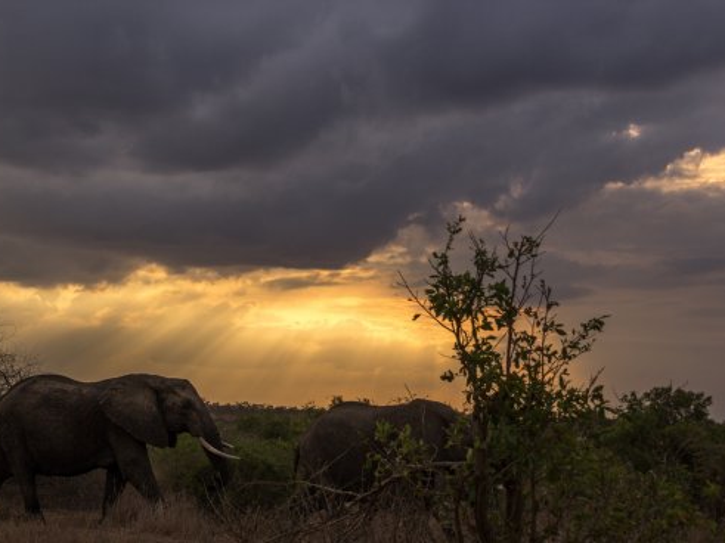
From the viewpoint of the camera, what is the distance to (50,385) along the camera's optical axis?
16335 millimetres

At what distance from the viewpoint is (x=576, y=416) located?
6861 millimetres

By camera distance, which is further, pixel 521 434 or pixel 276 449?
pixel 276 449

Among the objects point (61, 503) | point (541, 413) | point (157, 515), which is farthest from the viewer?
point (61, 503)

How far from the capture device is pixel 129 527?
1413 centimetres

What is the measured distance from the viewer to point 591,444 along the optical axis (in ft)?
22.8

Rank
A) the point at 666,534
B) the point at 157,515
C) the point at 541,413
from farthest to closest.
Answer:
1. the point at 157,515
2. the point at 666,534
3. the point at 541,413

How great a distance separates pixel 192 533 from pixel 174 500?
288 cm

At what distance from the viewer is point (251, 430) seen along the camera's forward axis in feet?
120

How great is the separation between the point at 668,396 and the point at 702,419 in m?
1.00

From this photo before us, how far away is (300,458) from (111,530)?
3.44 metres

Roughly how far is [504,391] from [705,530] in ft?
31.0

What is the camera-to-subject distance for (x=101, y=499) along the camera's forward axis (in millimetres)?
19617

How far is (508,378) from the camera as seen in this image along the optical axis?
265 inches

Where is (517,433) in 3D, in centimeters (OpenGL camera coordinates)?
(106, -111, -655)

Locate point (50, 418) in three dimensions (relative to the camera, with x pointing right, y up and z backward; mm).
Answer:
(-5283, -2494, -15872)

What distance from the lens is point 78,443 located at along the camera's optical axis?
51.8 feet

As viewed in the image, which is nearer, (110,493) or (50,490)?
(110,493)

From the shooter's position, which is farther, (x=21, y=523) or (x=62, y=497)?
(x=62, y=497)

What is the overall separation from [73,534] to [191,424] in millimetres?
3375

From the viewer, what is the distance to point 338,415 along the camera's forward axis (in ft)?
51.1

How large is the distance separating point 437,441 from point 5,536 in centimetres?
621

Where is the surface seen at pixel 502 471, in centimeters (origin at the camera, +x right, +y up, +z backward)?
(98, -140, -666)
